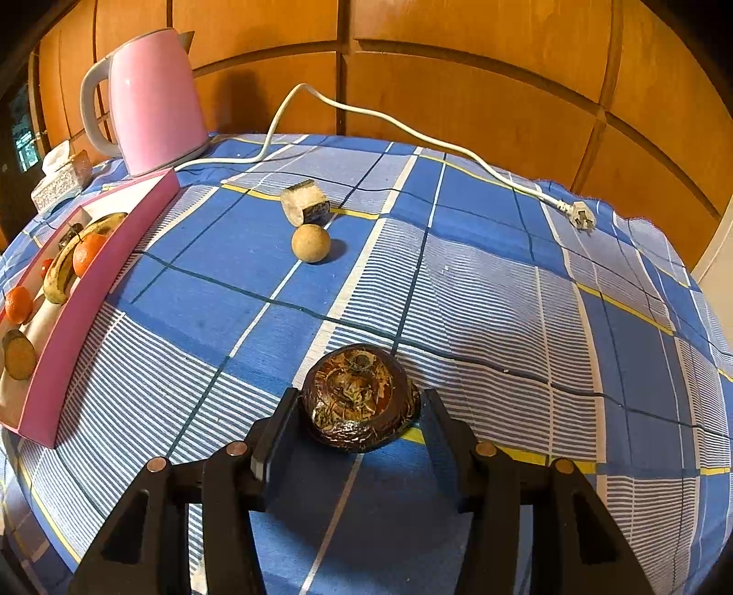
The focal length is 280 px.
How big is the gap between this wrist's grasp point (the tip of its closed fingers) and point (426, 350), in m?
0.04

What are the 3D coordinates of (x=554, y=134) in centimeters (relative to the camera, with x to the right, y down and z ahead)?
(27.6, -26.3, 26.4)

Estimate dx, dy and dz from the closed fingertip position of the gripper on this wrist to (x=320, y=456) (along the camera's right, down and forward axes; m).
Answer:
(-0.018, 0.020, -0.023)

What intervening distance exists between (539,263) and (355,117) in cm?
35.0

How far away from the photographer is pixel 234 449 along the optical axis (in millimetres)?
74

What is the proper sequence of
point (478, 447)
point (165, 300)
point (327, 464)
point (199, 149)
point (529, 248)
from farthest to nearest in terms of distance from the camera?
point (199, 149), point (529, 248), point (165, 300), point (327, 464), point (478, 447)

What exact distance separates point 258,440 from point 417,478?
2.60 inches

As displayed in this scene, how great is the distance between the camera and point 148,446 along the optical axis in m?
0.10

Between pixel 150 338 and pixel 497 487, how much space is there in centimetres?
18.1

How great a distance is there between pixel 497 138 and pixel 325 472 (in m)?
0.43

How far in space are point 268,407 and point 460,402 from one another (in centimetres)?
9.0

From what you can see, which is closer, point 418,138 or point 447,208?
point 447,208

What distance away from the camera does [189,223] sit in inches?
7.98

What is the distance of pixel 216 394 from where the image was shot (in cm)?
11.9

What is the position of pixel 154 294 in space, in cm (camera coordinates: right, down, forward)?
(-14.0, -1.7, 15.3)

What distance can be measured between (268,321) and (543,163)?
1.397ft

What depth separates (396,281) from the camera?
0.17 meters

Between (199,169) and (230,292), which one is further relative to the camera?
(199,169)

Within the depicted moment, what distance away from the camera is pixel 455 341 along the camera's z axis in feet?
0.48

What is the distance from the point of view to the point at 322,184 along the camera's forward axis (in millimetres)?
250

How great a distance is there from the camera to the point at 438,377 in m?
0.13

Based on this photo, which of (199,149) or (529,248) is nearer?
(529,248)

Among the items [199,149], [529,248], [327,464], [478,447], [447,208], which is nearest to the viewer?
[478,447]

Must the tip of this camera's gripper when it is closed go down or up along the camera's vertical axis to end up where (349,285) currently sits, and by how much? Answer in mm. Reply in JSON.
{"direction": "up", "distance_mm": 57}

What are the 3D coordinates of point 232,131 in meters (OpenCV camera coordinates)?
(-0.242, -0.356, 0.403)

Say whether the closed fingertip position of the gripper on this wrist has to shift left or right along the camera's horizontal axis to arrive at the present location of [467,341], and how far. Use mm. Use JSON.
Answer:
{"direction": "right", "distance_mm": 58}

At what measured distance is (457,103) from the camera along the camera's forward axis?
28.9 cm
